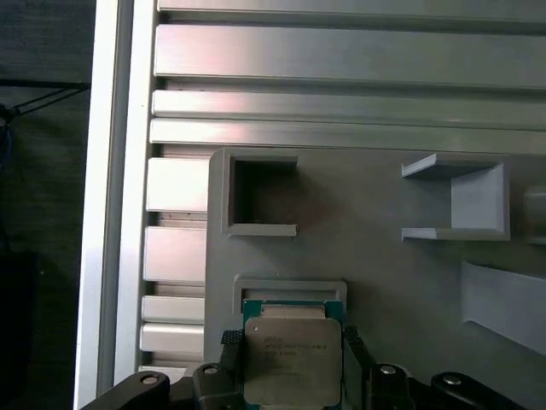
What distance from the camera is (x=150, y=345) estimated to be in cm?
19.3

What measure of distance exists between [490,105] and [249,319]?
0.181m

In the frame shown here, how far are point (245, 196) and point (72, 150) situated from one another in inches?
43.43

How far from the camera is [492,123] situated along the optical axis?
0.195 meters

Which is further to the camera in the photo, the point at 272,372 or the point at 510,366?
the point at 510,366

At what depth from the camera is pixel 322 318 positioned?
0.489 feet

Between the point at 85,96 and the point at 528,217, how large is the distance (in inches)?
48.08

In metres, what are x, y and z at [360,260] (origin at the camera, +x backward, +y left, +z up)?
(-0.186, -0.049, -0.028)

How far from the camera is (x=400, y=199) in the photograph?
188 millimetres

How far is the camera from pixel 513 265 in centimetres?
18.5

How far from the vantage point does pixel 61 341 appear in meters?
1.037

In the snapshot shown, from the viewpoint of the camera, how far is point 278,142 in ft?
0.644

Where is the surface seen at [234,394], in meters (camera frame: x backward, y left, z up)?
(-0.093, 0.010, -0.051)

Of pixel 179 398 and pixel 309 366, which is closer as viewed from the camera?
pixel 179 398

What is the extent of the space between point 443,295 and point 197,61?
193 mm

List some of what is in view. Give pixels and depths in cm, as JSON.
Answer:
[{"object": "cpu", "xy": [293, 363], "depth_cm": 14.6}]

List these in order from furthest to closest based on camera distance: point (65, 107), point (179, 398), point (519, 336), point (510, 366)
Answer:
point (65, 107), point (510, 366), point (519, 336), point (179, 398)

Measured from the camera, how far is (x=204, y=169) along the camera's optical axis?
196 millimetres
